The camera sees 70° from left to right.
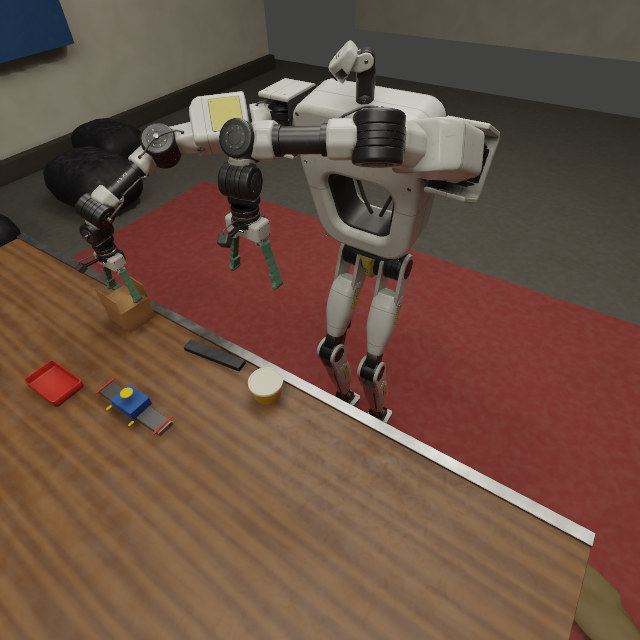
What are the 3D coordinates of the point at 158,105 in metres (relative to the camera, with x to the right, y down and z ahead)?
(-1.891, -2.512, 5.297)

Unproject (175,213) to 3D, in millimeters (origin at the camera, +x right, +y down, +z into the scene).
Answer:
(-1208, -890, 3781)

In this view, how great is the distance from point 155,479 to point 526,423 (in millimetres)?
1789

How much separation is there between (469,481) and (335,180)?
0.970m

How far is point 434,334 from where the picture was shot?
2685 millimetres

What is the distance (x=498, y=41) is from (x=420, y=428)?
7312 millimetres

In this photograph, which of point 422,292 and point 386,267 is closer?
point 386,267

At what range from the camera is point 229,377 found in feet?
4.677

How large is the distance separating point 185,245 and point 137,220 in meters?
0.611

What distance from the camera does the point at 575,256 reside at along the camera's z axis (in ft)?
10.486

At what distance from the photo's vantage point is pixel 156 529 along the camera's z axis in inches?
43.11

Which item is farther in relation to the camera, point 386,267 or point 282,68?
point 282,68

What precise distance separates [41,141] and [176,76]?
184.2 cm

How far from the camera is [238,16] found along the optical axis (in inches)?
232.04

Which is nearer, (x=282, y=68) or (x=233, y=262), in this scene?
(x=233, y=262)

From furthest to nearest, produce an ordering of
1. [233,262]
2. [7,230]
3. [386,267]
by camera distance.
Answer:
[7,230]
[386,267]
[233,262]

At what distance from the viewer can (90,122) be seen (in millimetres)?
4379

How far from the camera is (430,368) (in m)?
2.500

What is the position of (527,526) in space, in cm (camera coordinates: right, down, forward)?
(49.1, 48.9, 107.1)

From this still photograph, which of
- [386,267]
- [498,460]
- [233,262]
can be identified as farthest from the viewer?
[498,460]

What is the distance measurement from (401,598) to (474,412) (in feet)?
4.765

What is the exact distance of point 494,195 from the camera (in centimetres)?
383.8

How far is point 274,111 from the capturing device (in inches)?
53.59
